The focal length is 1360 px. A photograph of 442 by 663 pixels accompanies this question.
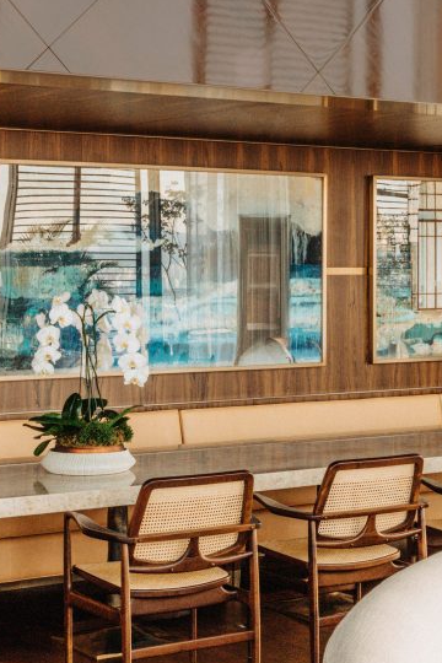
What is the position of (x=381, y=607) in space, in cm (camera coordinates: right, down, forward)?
(37, 64, 323)

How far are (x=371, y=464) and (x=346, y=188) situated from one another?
9.19 feet

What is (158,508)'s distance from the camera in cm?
492

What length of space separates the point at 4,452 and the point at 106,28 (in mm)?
2588

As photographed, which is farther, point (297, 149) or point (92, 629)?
point (297, 149)

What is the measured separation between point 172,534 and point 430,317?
3.64 metres

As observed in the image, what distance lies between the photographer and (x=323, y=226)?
7755 mm

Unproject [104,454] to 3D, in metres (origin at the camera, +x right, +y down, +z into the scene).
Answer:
(-0.47, 0.50, 5.70)

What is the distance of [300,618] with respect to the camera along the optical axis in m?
5.50

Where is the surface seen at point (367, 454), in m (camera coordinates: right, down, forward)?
(0.69, 0.58, 6.49)

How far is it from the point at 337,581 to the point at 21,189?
2580 mm

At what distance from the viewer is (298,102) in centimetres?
560

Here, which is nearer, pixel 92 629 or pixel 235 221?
pixel 92 629

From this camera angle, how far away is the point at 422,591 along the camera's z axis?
3488 mm

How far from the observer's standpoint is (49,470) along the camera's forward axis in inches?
225

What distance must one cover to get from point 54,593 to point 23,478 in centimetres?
139

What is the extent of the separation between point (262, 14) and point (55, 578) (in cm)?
320

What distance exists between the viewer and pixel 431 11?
5.53m

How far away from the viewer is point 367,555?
555 centimetres

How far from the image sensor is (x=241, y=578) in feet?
20.8
